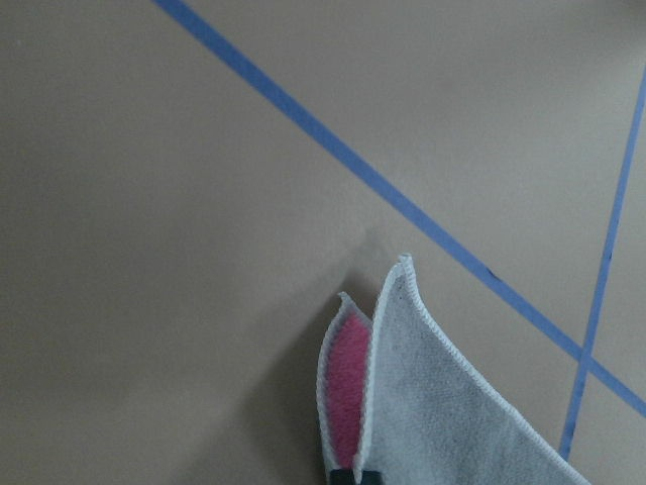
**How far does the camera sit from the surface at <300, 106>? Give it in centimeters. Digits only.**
23.4

